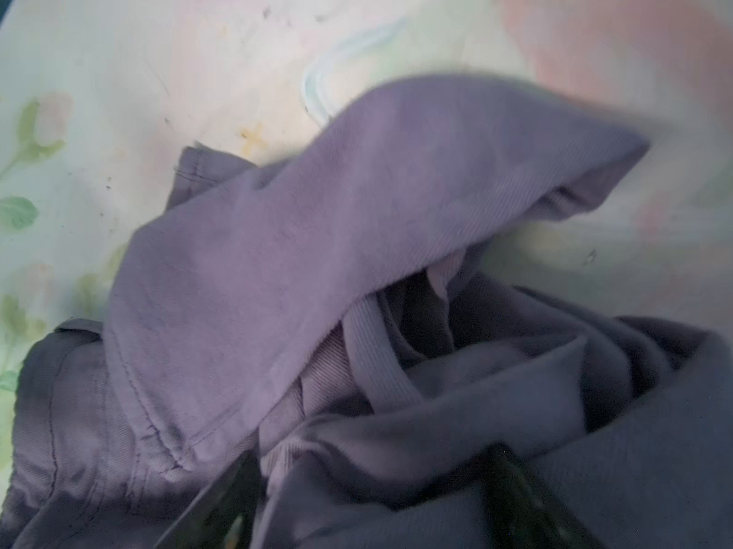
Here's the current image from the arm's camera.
What's the distance from my viewpoint to the point at (520, 282)?
Approx. 167 millimeters.
Where along the depth axis is the point at (16, 372), counting from the camera?
Approx. 250 millimeters.
From where this photo was taken, how far away is the point at (89, 153)?
Approx. 254 millimeters.
Estimate the true distance between the point at (644, 70) and the point at (520, 282).
Approx. 122 millimeters.
Kindly provide the distance between the point at (250, 23) and the point at (16, 372).
Approx. 317 millimeters.
Does the point at (644, 70) lie farther from the camera than the point at (250, 23)? Return a boolean.
False
Find the depth of the point at (702, 45).
Approx. 159 millimeters.
